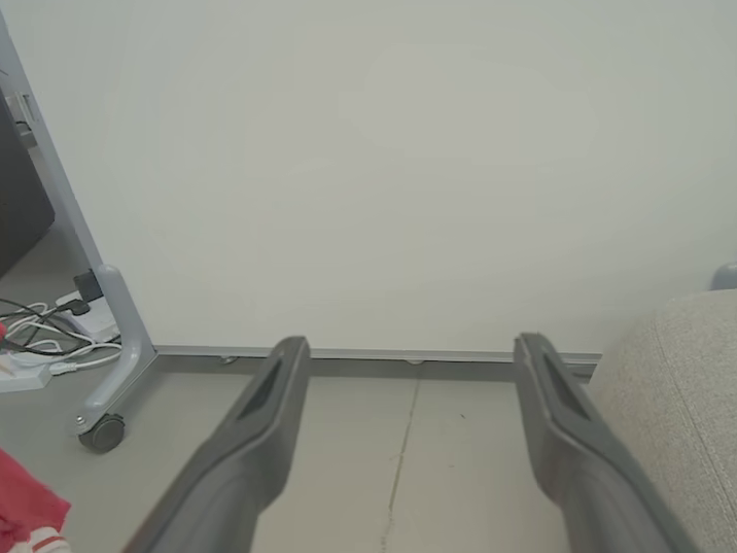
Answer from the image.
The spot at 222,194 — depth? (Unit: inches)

29.8 in or so.

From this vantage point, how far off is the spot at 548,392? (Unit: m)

Close to 0.086 m.

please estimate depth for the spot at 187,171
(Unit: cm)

Its depth is about 74.8 cm.

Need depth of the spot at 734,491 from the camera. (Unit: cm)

Looks like 26.3 cm.

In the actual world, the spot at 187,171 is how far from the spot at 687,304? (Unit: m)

Best guess: 0.651 m.

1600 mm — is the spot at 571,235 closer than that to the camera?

yes

